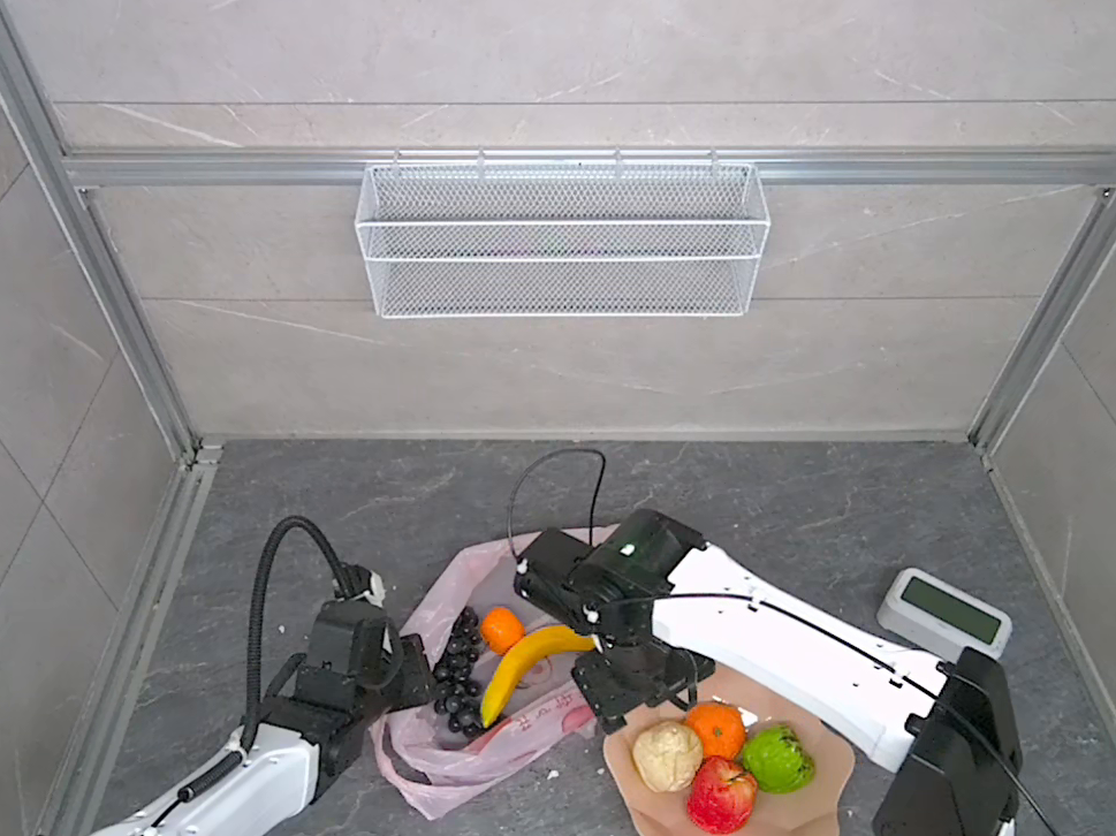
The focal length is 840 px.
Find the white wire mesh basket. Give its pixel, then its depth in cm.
(432, 248), 90.1 cm
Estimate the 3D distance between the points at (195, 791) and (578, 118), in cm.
75.6
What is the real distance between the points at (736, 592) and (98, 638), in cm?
87.1
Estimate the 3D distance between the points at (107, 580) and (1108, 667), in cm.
125.2
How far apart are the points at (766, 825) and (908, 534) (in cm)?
47.3
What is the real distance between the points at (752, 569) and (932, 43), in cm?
61.0
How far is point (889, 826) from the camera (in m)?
0.525
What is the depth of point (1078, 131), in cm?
92.7
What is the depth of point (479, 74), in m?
0.870
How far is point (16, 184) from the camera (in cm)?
89.2
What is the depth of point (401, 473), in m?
1.195
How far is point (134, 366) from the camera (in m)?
1.122
